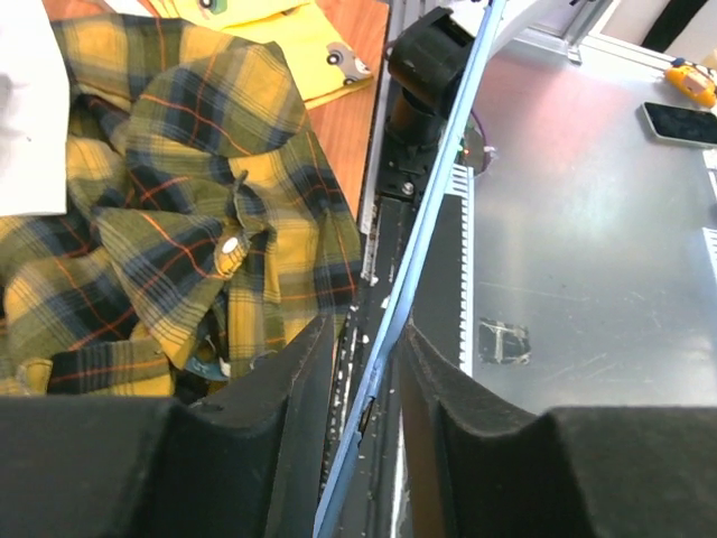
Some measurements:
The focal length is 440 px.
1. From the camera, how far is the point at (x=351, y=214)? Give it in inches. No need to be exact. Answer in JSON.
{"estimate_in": 18}
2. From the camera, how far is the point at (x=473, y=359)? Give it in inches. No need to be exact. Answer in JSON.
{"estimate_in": 17}
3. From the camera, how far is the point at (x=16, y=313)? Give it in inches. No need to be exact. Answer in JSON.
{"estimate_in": 11}
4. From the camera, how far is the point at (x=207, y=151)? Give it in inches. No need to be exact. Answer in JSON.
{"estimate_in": 15}
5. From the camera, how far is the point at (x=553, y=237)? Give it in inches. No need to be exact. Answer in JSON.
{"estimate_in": 21}
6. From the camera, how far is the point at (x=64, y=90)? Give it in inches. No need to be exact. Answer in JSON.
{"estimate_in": 13}
